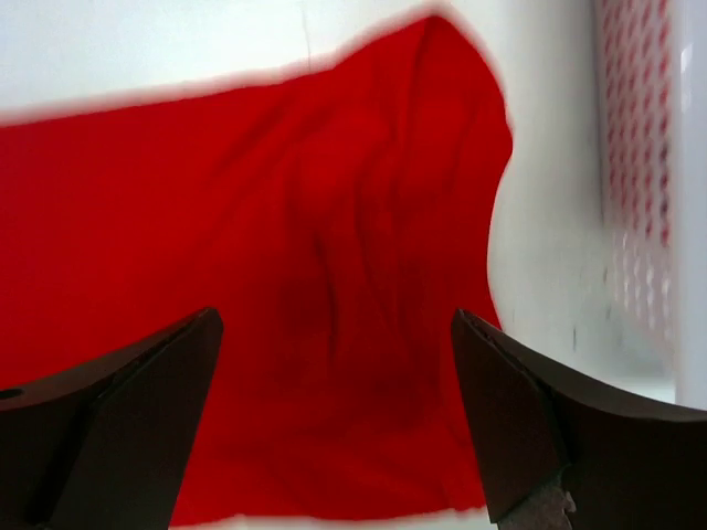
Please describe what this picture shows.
A red cloth lies rumpled on a white surface beneath two dark gripper fingers, with part of a white perforated object at the right.

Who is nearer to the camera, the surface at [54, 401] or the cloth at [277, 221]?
The surface at [54, 401].

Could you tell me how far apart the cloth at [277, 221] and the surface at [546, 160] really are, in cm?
14.8 cm.

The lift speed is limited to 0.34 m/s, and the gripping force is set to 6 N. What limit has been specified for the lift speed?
0.34 m/s

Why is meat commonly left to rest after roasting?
Resting helps the meat retain its juices when it is carved.

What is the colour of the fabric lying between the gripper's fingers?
Bright red

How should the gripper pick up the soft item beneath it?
Pinch a raised fold gently between the fingers and lift it slowly.

